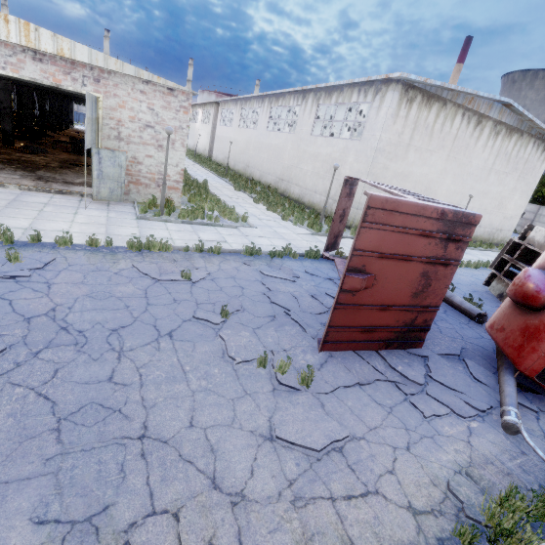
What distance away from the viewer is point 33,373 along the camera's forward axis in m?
4.21

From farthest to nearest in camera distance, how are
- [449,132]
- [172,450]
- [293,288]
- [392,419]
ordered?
1. [449,132]
2. [293,288]
3. [392,419]
4. [172,450]

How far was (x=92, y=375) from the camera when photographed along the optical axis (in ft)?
14.5

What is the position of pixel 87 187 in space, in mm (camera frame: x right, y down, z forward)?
(-8673, -4011, 14262)

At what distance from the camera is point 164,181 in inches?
486

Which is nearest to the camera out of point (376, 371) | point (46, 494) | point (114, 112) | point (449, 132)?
point (46, 494)

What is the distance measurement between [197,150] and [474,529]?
56.1 metres

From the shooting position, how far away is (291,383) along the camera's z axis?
16.8 ft

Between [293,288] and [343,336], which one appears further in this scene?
[293,288]

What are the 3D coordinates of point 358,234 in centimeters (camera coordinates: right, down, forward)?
(145, -64, 530)

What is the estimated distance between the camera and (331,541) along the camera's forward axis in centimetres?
321

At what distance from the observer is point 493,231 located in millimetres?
24658

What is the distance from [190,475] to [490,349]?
783 centimetres

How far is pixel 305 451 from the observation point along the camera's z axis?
409 centimetres

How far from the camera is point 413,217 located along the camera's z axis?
18.1ft

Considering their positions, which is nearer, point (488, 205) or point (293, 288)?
point (293, 288)

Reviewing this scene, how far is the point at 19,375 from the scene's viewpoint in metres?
4.13

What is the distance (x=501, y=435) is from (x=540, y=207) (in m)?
44.4

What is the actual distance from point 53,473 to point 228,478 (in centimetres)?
180

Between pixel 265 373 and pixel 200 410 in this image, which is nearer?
pixel 200 410

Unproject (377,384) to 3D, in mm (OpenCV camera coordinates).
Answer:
(1873, 1997, 5713)

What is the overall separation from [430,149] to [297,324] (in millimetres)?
16794

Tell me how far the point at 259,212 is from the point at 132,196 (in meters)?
6.82
